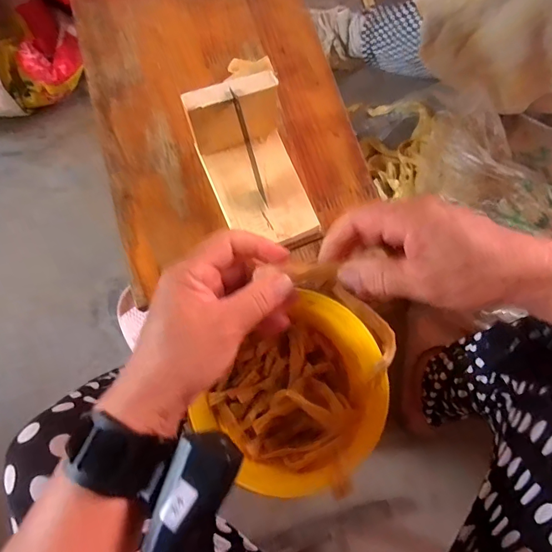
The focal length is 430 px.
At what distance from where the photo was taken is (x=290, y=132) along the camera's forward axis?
1.379 feet

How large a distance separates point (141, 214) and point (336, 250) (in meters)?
0.205

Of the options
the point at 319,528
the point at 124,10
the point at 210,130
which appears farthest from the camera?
the point at 319,528

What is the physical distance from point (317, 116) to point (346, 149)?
4.5 centimetres

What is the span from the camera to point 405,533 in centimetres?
71.7

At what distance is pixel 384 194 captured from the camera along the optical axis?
2.765 ft

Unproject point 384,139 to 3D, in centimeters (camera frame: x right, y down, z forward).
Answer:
(22.5, -28.2, 89.5)

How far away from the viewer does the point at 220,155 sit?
39.4 cm

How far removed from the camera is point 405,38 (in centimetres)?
78.1

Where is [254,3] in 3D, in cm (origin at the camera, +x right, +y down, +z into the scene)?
(-2.3, -28.7, 45.6)

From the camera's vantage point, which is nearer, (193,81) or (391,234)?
(391,234)

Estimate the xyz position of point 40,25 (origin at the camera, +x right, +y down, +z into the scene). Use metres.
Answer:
(-0.454, -0.481, 0.832)

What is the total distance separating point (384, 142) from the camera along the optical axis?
35.25 inches

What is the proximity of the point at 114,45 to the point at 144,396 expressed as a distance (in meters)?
0.373

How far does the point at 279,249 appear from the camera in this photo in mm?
284

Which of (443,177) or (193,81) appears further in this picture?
(443,177)

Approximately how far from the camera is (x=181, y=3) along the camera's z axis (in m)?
0.455

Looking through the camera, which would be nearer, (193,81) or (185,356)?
(185,356)

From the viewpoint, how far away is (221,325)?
0.250m

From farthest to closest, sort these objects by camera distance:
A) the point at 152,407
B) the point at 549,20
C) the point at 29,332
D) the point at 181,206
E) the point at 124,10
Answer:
the point at 29,332 > the point at 549,20 > the point at 124,10 > the point at 181,206 > the point at 152,407

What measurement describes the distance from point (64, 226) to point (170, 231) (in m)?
0.592

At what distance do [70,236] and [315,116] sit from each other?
0.654 metres

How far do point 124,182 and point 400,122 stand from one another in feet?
2.159
